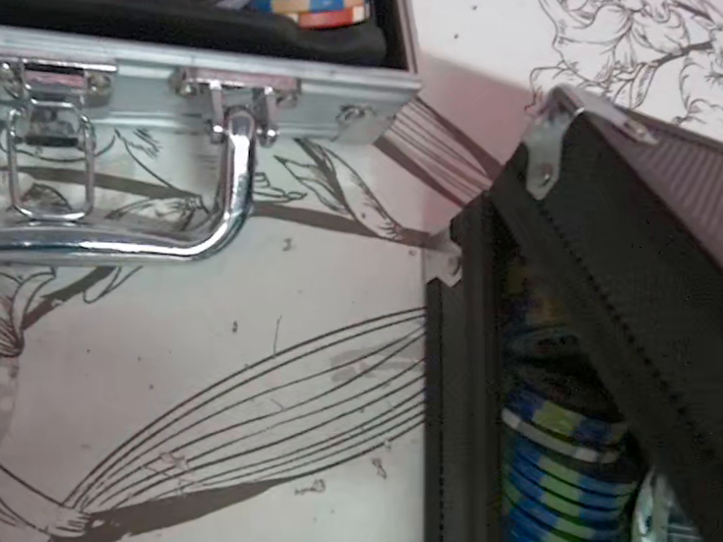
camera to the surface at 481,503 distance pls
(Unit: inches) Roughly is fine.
7

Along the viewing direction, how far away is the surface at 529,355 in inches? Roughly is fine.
7

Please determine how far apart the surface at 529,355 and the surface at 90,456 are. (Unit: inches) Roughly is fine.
5

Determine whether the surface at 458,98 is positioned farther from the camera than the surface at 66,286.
yes

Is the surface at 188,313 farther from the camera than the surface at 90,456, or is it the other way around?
surface at 188,313

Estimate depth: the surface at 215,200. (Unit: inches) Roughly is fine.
7

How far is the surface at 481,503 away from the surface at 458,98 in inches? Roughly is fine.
5

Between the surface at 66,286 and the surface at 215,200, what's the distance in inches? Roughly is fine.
2

